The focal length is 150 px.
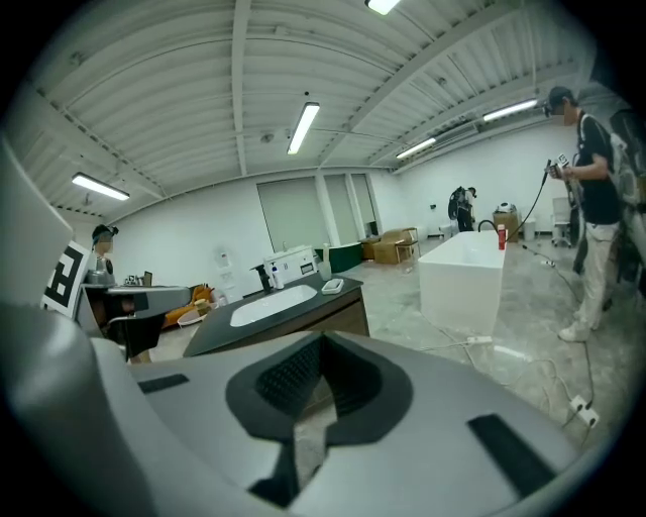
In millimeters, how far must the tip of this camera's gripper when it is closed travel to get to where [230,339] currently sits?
538

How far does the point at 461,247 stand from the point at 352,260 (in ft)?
7.554

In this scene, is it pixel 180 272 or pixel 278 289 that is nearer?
pixel 278 289

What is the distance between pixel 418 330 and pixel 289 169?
12.606 feet

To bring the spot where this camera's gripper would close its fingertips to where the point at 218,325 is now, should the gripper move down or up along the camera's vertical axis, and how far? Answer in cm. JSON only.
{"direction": "down", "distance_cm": 25.8}

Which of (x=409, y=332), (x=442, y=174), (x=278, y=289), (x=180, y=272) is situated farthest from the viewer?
(x=442, y=174)

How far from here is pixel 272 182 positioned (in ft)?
11.214

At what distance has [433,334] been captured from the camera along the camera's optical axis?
1040 millimetres

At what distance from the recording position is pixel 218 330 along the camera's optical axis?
535 mm

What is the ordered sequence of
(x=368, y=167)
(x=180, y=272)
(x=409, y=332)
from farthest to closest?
(x=368, y=167) > (x=180, y=272) > (x=409, y=332)

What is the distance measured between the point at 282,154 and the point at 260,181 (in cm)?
79.8

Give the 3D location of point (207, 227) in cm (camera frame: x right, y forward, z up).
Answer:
(-247.5, 280.3, 63.7)

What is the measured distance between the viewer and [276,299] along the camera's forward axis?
0.854 m

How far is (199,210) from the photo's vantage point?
8.883 ft

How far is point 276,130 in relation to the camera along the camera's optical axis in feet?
6.121

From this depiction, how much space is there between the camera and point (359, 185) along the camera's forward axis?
174.56 inches

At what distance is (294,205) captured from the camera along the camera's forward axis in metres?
3.681

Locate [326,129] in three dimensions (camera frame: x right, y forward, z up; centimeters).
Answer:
(7.1, 208.8, 210.9)

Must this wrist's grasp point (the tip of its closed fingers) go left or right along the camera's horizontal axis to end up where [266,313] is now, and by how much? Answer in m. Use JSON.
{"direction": "left", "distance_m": 0.312}

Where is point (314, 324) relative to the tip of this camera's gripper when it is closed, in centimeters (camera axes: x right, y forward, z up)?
(-2.5, 49.3, -22.7)

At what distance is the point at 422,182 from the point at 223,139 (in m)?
5.300

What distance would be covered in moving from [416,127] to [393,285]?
3.472 metres

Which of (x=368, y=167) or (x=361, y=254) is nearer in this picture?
(x=361, y=254)

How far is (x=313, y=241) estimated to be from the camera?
3921mm

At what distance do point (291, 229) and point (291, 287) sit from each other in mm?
2937

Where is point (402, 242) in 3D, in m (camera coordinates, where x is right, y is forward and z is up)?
(1.673, 2.966, 0.300)

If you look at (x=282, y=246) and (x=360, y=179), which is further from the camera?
(x=360, y=179)
